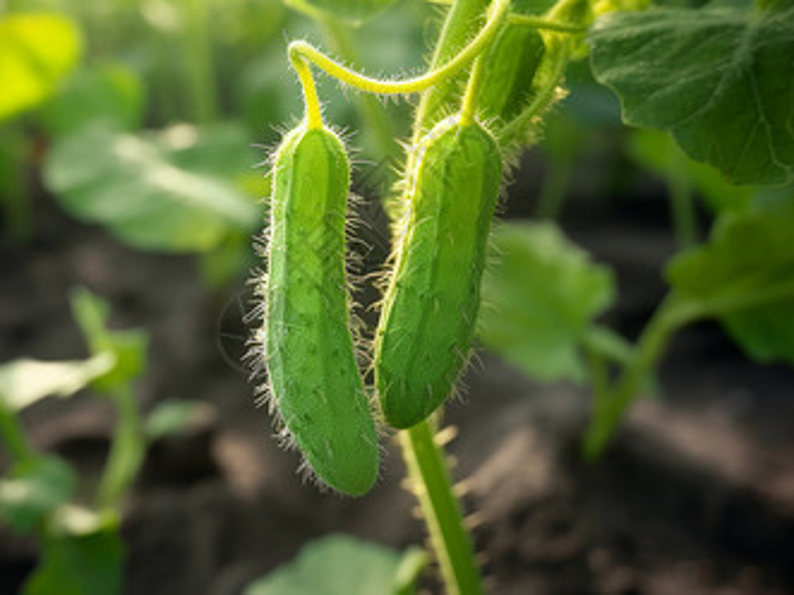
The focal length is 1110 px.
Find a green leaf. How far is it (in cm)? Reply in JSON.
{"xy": [159, 183], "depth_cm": 60.1}
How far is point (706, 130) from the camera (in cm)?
29.0
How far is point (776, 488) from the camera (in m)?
0.55
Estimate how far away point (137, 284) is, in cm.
83.9
